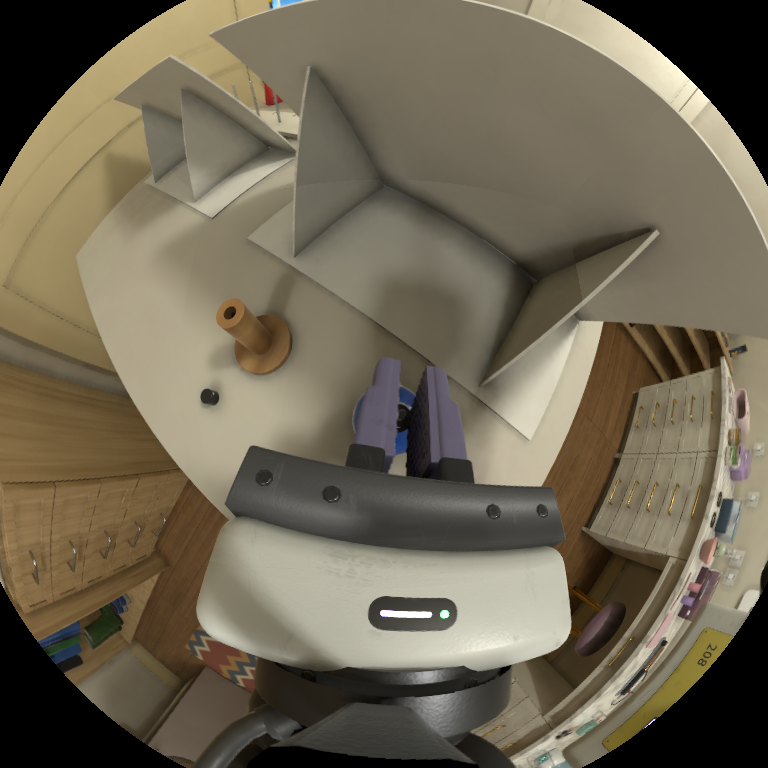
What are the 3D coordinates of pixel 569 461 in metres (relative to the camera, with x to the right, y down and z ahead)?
(0.989, 0.413, 1.101)

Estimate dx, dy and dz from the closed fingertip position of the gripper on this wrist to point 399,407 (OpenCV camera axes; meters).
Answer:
(-0.002, 0.008, 0.004)

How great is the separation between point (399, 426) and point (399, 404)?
0.011m

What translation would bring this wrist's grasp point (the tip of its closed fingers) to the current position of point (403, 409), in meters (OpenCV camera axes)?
(-0.001, 0.008, -0.005)

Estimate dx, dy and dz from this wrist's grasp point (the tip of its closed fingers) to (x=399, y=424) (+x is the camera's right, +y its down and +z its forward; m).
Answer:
(-0.002, 0.017, 0.002)

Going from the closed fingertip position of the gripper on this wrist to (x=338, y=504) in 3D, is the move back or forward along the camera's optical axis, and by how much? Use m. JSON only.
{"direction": "back", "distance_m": 0.074}

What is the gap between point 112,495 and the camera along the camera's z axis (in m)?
0.437

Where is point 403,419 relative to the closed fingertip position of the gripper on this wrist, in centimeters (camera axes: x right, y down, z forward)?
(0.0, 1.4, 0.3)

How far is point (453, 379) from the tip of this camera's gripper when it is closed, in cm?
13.6

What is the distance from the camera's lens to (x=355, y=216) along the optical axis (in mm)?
284

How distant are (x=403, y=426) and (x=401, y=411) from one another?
0.012 m

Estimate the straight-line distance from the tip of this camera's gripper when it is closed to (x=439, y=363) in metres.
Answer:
0.133

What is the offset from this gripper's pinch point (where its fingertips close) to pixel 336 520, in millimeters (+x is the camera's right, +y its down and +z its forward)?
(-21, 28, -77)

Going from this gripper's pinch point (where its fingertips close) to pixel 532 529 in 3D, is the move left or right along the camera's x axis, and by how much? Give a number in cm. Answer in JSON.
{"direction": "right", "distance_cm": 3.1}

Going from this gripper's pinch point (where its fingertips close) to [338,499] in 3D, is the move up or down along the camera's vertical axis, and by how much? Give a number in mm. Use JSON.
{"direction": "down", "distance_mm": 24}

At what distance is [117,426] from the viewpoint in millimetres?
612

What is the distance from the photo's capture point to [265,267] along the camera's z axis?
0.870ft

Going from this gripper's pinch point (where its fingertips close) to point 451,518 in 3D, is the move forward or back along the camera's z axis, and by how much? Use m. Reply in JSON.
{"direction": "back", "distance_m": 0.073}

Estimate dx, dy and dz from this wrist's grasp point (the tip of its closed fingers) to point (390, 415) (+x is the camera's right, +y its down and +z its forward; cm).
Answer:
(-0.8, 0.7, -3.9)
